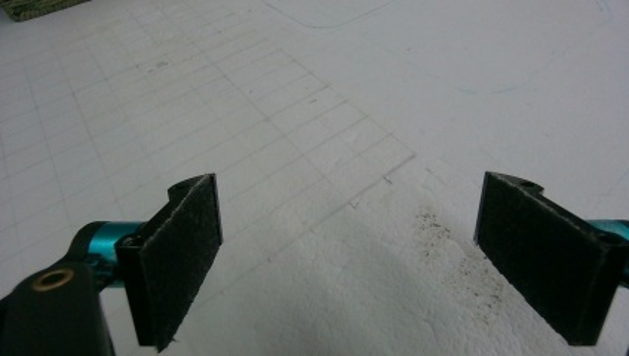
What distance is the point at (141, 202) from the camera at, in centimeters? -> about 16.8 centimeters
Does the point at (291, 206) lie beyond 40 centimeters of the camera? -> no
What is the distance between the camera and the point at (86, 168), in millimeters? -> about 185 millimeters
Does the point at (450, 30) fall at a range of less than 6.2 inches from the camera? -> no
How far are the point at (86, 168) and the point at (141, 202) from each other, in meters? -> about 0.049 meters
